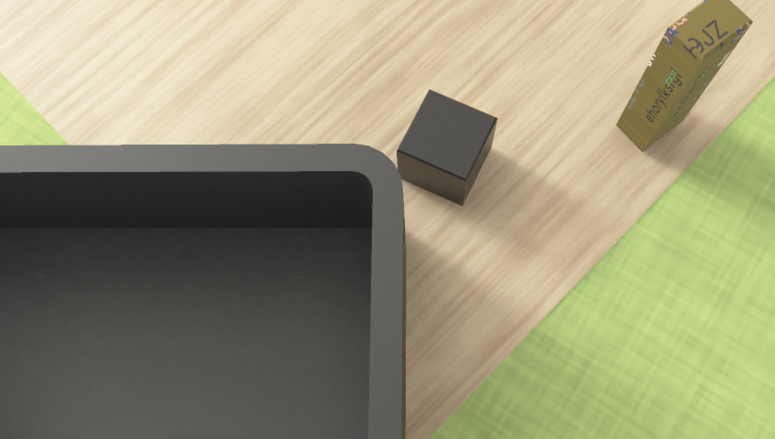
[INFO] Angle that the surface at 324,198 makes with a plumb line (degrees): 0 degrees
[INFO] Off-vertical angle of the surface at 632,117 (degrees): 0 degrees
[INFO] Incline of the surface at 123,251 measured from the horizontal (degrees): 0 degrees
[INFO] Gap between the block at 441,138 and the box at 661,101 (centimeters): 4.5cm
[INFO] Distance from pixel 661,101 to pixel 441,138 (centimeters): 7.0cm
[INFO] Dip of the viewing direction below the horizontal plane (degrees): 71 degrees
